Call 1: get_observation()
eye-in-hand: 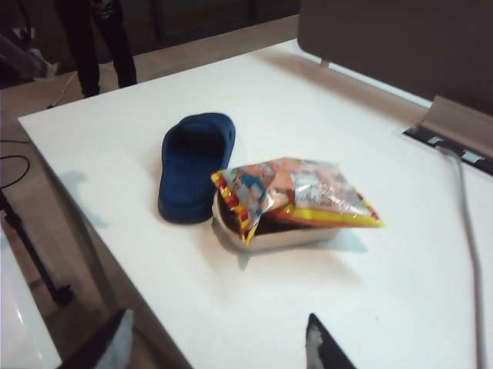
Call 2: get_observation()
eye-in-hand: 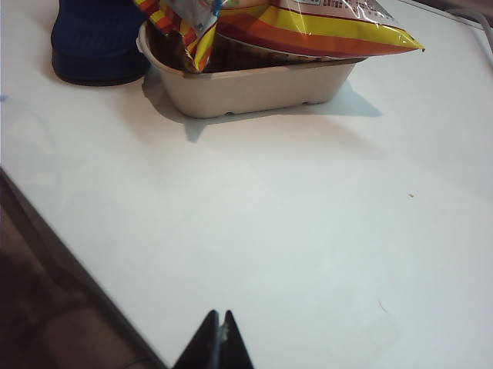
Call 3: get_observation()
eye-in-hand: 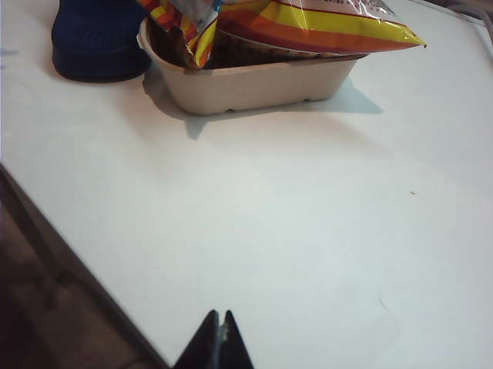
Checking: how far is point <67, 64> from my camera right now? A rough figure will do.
Maybe 30 cm.

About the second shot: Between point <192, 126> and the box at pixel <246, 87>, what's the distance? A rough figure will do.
That's roughly 5 cm.

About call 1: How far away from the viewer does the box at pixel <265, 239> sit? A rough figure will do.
Depth: 43 cm.

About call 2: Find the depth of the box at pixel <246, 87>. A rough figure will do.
The depth is 26 cm.

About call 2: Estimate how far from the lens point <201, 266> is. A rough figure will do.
It's about 20 cm away.

